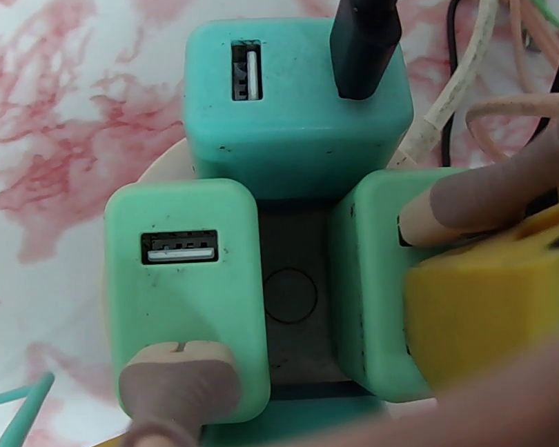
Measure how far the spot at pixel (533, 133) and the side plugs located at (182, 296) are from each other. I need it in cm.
Roughly 14.6 centimeters
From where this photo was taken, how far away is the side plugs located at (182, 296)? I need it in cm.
Roughly 7.3 centimeters
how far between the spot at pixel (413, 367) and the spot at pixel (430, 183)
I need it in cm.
Roughly 3.1 centimeters
